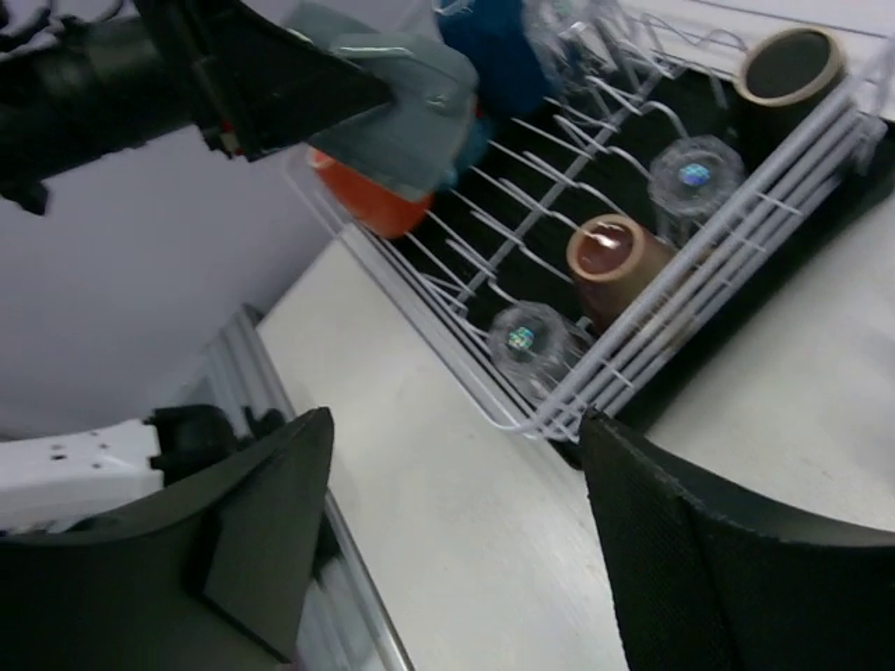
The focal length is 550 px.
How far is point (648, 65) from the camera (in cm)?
42.4
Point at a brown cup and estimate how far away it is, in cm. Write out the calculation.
Pixel: (613, 257)
Opposite edges: (579, 293), (640, 226)
Size in pixels = √((640 − 579)² + (293 − 226)²) = 91 px
Actual size ≈ 4.9 cm
Depth = focal length × actual size / size in pixels = 550 × 4.9 / 91 = 29.6 cm
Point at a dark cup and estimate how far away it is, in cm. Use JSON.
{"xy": [790, 70], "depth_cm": 28.6}
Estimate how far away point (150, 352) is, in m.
0.718
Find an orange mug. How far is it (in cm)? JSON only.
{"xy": [389, 215], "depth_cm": 52.1}
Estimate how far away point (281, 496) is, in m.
0.109
